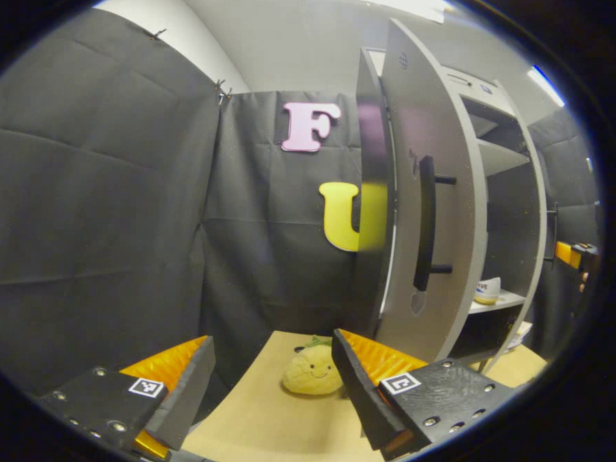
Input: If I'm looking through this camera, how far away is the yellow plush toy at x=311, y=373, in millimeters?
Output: approximately 489 millimeters
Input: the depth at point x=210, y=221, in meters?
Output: approximately 0.939 meters
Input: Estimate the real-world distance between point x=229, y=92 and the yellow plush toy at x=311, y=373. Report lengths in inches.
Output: approximately 63.4 inches
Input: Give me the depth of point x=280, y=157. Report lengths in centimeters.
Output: approximately 99.5 centimeters
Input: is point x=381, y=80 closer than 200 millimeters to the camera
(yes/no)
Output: no
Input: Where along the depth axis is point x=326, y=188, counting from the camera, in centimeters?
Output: approximately 96.4 centimeters
